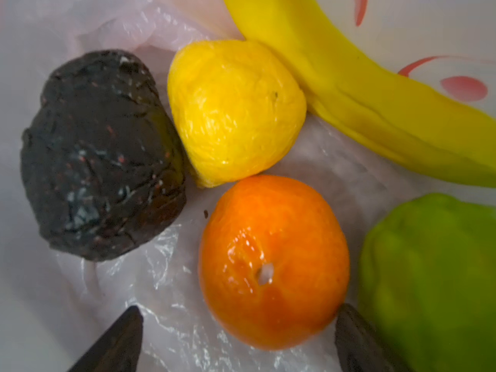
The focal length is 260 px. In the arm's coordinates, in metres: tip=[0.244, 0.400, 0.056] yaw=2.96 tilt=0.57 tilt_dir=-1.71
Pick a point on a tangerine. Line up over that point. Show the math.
Tangerine: at (272, 261)
Where the gripper would land: (237, 318)
Gap right in the picture ≈ 0.012 m
Gap up in the picture ≈ 0.021 m
Picture right, in the arm's axes = (cos(yaw), sin(yaw)) = (cos(2.96), sin(2.96)) = (-0.984, 0.181)
Picture up, in the arm's axes = (-sin(yaw), cos(yaw)) = (-0.181, -0.984)
Move = gap right · picture right + gap up · picture up = 0.012 · (-0.984, 0.181) + 0.021 · (-0.181, -0.984) = (-0.016, -0.018) m
New position = tip + move = (0.244, 0.400) + (-0.016, -0.018) = (0.228, 0.382) m
Length of the move = √((-0.016)² + (-0.018)²) = 0.024 m
Already lined up (within 0.02 m)? 0.024 ≥ 0.02, so no
